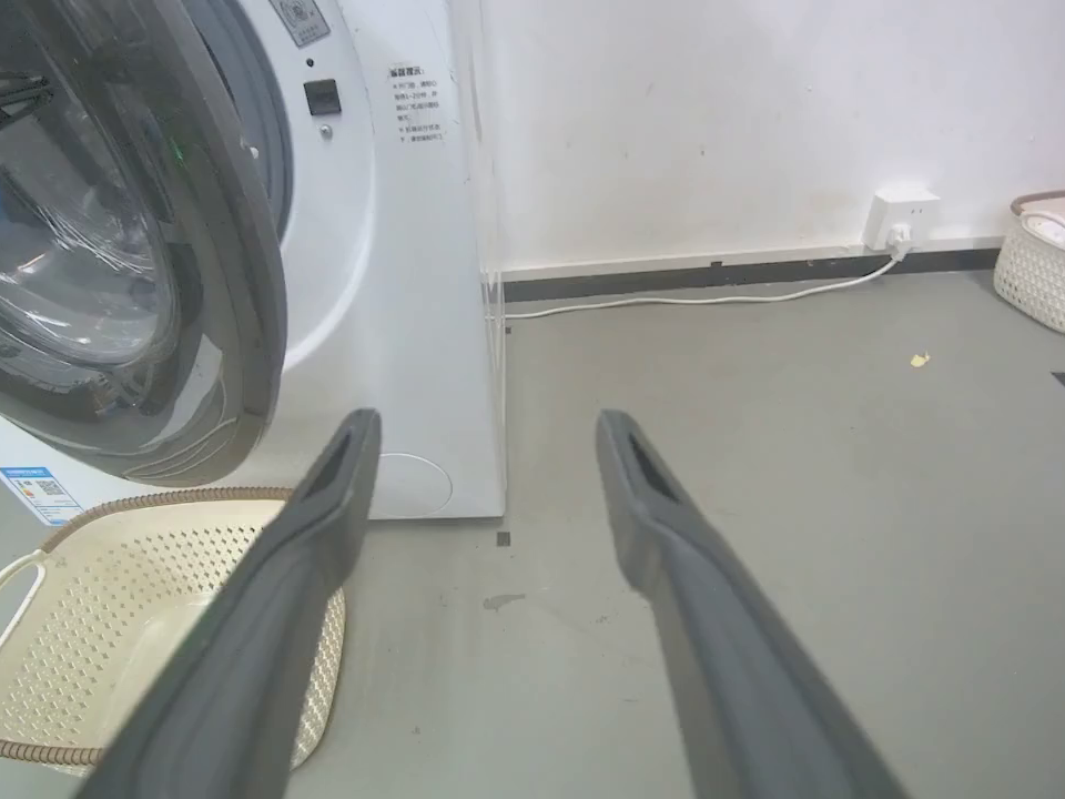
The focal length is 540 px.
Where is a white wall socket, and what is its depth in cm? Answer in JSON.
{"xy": [902, 206], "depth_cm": 89.2}
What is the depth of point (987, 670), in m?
0.481
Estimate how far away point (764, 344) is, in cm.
88.4
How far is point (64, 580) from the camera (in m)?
0.533
